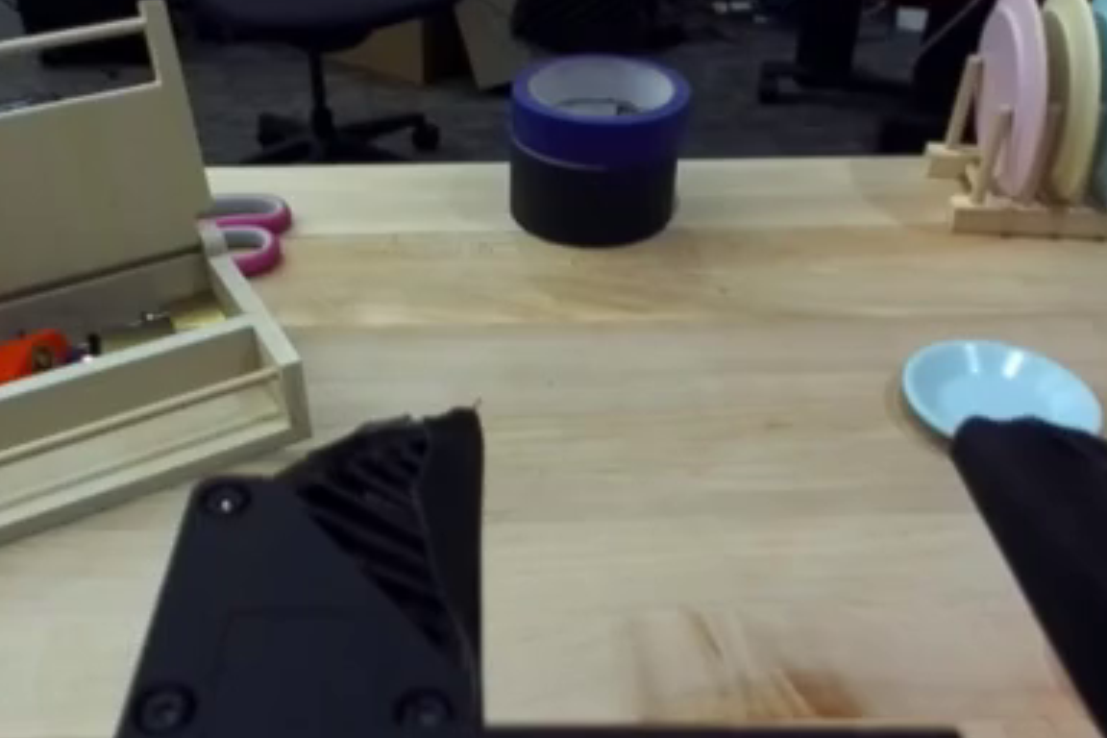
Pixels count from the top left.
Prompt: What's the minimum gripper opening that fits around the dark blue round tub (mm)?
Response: 89 millimetres

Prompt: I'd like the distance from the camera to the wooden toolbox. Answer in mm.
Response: 469 millimetres

